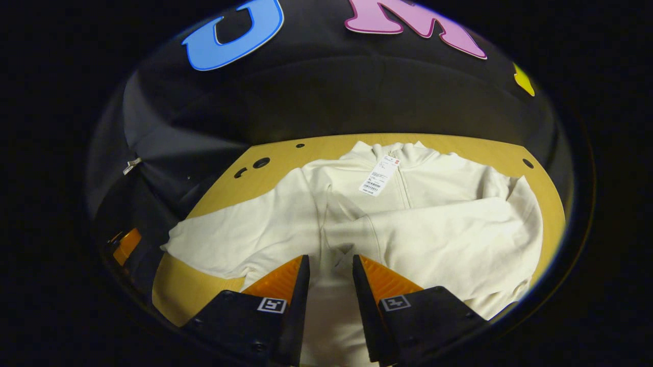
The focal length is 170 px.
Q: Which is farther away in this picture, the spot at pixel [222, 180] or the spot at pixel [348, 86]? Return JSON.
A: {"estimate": "spot at pixel [222, 180]"}
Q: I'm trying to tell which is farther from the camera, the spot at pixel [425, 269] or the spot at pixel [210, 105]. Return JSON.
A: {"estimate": "spot at pixel [210, 105]"}
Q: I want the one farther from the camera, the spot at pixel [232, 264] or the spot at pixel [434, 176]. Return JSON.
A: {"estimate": "spot at pixel [434, 176]"}
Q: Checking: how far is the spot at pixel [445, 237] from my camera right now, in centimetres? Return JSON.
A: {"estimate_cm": 15.8}
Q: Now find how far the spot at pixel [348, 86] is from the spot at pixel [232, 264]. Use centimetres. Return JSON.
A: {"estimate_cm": 46.1}
